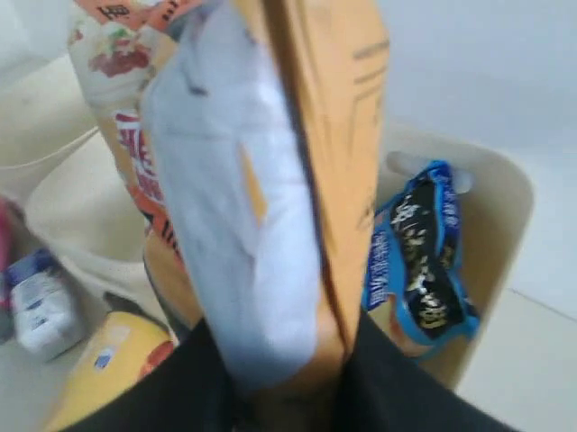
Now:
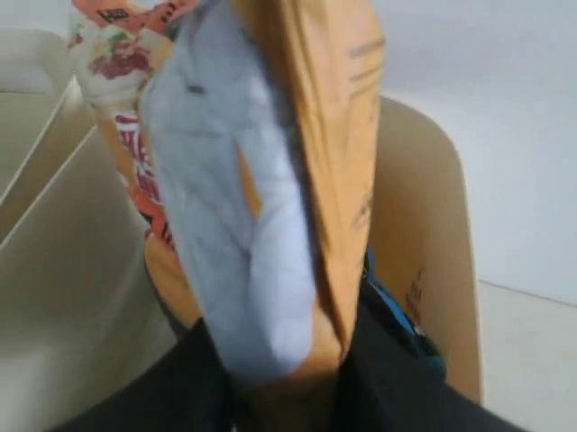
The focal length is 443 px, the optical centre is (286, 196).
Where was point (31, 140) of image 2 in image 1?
hidden
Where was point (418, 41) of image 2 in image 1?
[535, 122]
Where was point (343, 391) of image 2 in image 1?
on the gripper
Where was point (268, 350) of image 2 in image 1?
moved
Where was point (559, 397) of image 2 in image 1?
out of view
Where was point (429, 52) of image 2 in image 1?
[543, 130]
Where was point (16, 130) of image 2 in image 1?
hidden
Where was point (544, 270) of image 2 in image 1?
out of view
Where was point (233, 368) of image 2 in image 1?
on the gripper
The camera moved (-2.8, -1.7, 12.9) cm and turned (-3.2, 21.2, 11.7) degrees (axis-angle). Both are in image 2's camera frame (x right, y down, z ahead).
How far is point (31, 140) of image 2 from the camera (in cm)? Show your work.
Match in image 1: hidden, so can't triangulate
Estimated depth ≈ 36.4 cm
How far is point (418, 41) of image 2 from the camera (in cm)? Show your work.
Match in image 1: (535, 122)
Lens distortion: small
With the camera's turn undone = (535, 122) rotated by (3.2, -21.2, -11.7) degrees = (332, 78)
Shift in x = 332 - 418 = -86 px
Pixels from centre = 332 - 286 = 46 px
Depth = (focal length * move right - pixels from centre * move ahead) / shift = (443 * (-2.8) - 46 * 12.9) / (-86) = (-1240.4 - 593.4) / (-86) = -1833.8 / (-86) = 21.3 cm
